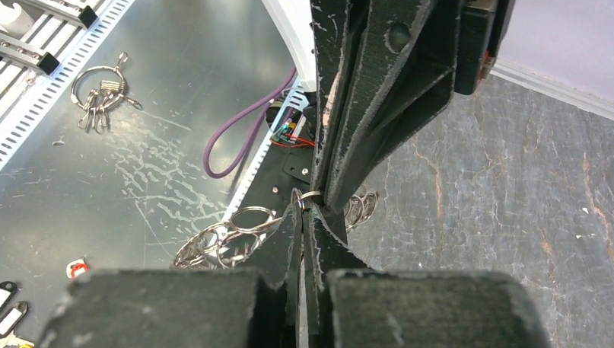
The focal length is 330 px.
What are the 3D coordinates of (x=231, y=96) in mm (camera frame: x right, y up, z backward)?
(-125, 129, -545)

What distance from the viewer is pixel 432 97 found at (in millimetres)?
152

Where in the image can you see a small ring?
(307,196)

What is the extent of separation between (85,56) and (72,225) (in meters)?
0.289

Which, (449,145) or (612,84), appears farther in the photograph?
(612,84)

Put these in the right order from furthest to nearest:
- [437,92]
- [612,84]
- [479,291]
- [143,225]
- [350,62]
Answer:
[612,84] > [143,225] > [437,92] > [350,62] > [479,291]

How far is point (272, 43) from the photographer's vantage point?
581 millimetres

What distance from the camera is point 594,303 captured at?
1.550 feet

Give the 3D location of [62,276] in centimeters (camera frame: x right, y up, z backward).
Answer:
(-33.7, -14.0, -44.9)

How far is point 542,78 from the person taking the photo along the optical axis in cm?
62.0

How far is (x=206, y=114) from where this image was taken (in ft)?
1.748

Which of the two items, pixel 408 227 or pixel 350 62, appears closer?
pixel 350 62

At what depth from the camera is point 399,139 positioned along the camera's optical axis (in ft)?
0.510

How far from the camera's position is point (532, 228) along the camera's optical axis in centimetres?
50.2

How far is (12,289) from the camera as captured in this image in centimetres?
43.7

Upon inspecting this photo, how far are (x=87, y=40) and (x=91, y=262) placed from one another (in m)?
0.378

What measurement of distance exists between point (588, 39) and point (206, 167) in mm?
648

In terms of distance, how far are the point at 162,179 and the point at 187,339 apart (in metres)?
0.511
